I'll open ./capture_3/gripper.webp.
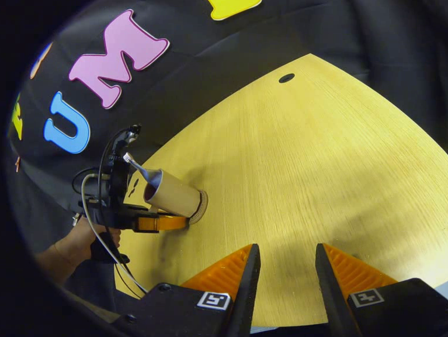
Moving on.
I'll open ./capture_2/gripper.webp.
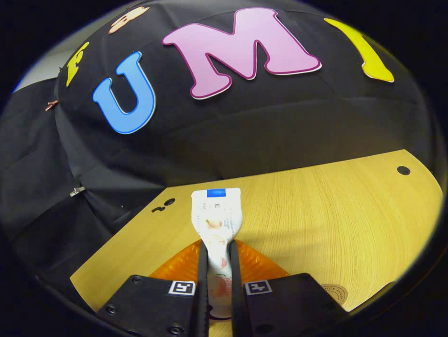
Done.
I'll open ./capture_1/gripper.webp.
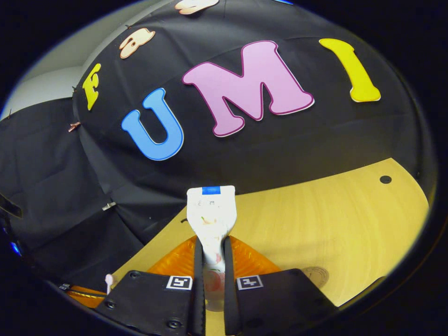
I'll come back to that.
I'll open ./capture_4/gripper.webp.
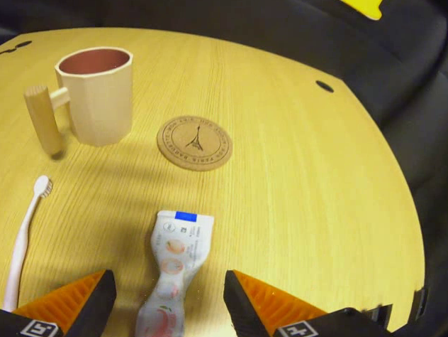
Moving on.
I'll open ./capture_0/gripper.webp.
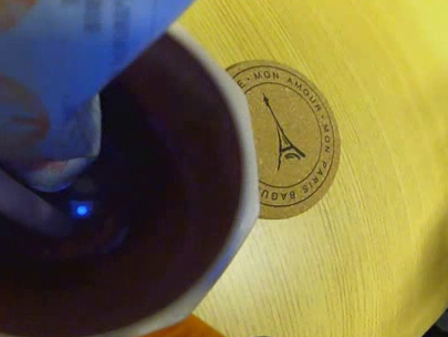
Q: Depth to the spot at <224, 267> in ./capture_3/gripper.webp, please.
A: around 11.4cm
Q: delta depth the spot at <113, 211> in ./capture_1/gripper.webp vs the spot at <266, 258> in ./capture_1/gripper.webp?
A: around 65.9cm
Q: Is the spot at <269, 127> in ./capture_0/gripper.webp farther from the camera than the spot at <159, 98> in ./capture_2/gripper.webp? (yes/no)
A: no
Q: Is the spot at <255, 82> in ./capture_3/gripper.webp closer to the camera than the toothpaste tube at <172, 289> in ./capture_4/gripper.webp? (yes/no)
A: no
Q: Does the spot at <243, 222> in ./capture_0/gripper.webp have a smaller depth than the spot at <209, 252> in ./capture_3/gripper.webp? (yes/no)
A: yes
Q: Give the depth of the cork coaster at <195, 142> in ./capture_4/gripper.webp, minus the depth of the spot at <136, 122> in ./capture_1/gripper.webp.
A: -28.7cm
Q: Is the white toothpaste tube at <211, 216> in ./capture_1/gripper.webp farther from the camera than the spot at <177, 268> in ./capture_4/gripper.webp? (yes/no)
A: no
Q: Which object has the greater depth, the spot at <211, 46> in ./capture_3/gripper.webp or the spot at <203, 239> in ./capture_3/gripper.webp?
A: the spot at <211, 46> in ./capture_3/gripper.webp
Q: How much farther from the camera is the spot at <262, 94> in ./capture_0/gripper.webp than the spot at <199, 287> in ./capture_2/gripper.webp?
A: 12.7cm
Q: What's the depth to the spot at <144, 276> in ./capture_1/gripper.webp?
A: around 5.6cm
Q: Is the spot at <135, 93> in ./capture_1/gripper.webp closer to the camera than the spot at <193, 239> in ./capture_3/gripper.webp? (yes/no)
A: no
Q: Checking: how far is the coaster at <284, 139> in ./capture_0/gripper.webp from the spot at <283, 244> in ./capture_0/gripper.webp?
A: around 6.3cm
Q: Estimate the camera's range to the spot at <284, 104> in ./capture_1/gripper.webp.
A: around 41.0cm
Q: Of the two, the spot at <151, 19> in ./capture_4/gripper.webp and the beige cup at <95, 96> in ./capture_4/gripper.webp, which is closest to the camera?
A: the beige cup at <95, 96> in ./capture_4/gripper.webp
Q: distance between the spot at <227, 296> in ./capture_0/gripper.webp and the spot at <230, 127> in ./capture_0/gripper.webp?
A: around 12.7cm
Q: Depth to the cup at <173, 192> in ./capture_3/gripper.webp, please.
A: around 35.7cm
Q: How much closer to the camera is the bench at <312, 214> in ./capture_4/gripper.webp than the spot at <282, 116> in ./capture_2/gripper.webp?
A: 12.4cm
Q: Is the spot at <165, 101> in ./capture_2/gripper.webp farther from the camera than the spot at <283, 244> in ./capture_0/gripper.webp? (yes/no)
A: yes
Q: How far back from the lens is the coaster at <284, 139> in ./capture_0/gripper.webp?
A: around 19.4cm
